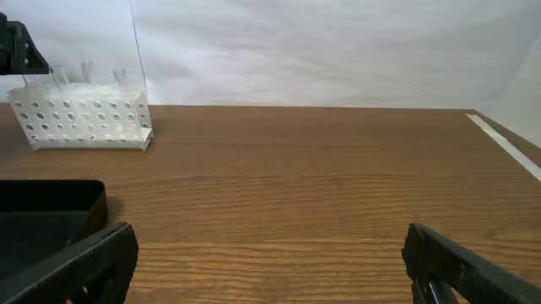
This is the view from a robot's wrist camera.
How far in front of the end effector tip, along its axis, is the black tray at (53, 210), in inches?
5.8 inches

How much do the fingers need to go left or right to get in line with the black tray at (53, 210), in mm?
left by 266 millimeters

